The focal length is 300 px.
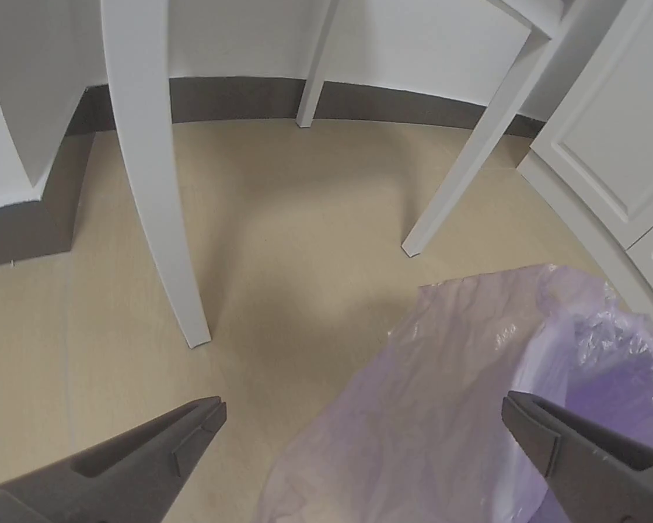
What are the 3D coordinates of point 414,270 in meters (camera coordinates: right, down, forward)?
(0.134, 0.015, 0.449)

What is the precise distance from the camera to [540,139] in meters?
0.69

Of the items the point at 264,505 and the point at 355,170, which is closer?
the point at 264,505

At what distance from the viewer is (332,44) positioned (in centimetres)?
47.3

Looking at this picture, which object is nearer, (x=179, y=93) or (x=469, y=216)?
(x=179, y=93)

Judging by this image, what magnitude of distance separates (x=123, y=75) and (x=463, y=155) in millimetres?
343

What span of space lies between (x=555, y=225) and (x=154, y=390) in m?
0.90

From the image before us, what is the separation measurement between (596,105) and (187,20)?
2.986 feet

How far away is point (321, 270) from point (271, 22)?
44.6cm

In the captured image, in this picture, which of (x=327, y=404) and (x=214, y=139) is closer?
(x=327, y=404)

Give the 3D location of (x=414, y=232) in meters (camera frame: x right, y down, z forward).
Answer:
(0.131, -0.042, 0.436)

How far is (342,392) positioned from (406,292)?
6.86 inches

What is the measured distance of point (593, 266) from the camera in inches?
23.97

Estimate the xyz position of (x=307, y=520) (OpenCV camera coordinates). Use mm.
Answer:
(-23, 240, 230)

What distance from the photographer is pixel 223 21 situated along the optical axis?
1.361ft

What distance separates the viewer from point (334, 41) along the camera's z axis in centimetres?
46.9

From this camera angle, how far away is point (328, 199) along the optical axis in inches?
19.57

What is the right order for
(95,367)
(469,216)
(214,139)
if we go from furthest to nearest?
(469,216), (214,139), (95,367)

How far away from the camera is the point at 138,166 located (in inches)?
5.04

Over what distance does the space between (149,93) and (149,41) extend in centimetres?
2.2

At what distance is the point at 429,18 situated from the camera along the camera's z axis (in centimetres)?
52.7

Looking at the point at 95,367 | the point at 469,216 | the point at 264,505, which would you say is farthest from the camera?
the point at 469,216

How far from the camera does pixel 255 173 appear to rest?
0.49 m
